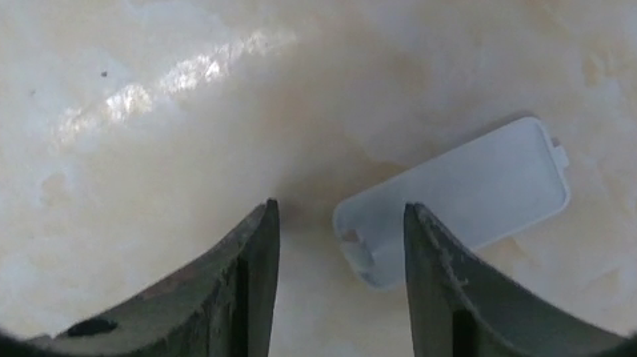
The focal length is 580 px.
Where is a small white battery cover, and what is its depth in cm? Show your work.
Location: (464, 192)
Edge pixels: (345, 257), (565, 153)
Size in the image = sqrt((565 - 345)^2 + (257 - 153)^2) = 243 px
Real size ≈ 6.5 cm
Depth = focal length * real size / size in the image = 580 * 6.5 / 243 = 15.5 cm
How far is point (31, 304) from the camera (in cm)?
15.4
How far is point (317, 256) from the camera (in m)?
0.155
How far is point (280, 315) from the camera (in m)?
0.158
